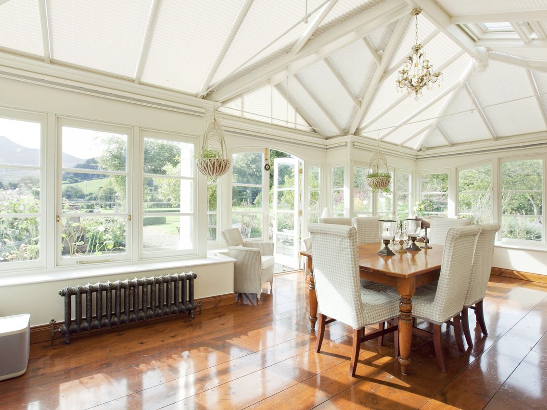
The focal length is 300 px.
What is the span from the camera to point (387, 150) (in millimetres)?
6405

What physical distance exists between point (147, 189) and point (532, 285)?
6195 mm

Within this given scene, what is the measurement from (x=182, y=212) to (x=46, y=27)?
2205 mm

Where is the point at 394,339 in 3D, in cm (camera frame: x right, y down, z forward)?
(109, 121, 268)

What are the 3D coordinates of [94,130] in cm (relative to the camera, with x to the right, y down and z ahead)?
(-197, -83, 326)

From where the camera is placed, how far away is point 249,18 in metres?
2.86

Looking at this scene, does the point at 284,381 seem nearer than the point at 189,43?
Yes

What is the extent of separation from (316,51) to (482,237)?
2534mm

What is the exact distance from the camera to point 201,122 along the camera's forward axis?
389cm

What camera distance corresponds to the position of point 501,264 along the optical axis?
5.69 metres

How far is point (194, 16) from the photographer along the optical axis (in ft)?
8.98

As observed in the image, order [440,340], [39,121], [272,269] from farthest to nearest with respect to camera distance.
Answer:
[272,269] → [39,121] → [440,340]

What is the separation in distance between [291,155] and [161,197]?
2.69m

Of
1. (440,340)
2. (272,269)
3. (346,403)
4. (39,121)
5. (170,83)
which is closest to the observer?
(346,403)

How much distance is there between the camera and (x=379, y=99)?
4.86 m

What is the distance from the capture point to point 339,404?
6.42ft

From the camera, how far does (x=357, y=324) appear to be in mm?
2260

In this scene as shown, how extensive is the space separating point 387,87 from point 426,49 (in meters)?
0.75

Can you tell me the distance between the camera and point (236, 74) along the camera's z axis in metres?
3.69

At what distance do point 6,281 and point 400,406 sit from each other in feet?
11.1

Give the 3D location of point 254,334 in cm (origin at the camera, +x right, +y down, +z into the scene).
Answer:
(-19, 130, 298)

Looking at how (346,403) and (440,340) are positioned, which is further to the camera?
(440,340)

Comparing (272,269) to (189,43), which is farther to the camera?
(272,269)
